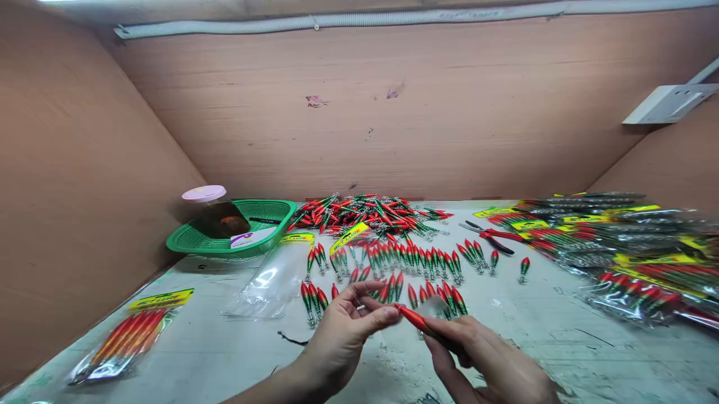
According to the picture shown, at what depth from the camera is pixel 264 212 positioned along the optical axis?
607 mm

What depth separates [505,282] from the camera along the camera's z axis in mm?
364

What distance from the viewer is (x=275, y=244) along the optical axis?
47.1 centimetres

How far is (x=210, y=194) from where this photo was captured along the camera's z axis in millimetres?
416

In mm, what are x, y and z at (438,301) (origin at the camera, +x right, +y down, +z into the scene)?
(158, 244, 327)

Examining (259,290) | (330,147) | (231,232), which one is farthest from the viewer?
(231,232)

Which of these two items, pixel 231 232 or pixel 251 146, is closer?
pixel 251 146

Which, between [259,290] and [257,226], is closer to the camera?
[259,290]

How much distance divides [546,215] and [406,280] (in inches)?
19.55

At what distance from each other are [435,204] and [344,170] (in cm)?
35.0

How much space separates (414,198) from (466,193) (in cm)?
16.4

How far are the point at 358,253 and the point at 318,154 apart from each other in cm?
36.1

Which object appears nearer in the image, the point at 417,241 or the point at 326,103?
the point at 326,103

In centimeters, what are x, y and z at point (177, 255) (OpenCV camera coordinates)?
(-46.5, 18.5, 46.5)

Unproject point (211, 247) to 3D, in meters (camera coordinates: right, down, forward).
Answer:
(-0.406, 0.168, 0.502)

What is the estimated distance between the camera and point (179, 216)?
470 millimetres

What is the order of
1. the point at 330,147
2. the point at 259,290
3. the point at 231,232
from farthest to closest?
the point at 231,232 → the point at 330,147 → the point at 259,290

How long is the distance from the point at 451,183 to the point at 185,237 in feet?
2.56

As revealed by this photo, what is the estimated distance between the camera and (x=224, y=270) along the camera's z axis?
423 mm

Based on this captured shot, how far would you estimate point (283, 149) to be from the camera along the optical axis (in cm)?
47.2

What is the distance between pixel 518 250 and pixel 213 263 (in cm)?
76.9

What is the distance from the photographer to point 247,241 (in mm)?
477

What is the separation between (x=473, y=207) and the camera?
610 mm
